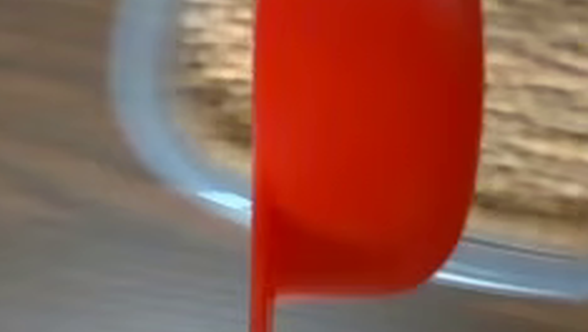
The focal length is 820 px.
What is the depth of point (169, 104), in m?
0.228
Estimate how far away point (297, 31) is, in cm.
9.8
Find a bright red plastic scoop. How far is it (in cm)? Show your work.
Location: (370, 33)
Edges: (255, 175), (473, 179)
Apparent size = sqrt((473 - 255)^2 + (179 - 175)^2) = 218 px
Physical size: about 2.8 cm
Distance = focal length * physical size / apparent size = 820 * 2.8 / 218 = 10.5 cm
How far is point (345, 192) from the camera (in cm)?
9.8
